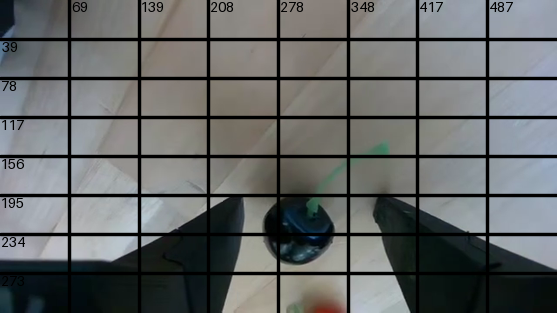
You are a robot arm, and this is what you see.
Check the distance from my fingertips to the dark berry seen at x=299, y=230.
0.4in
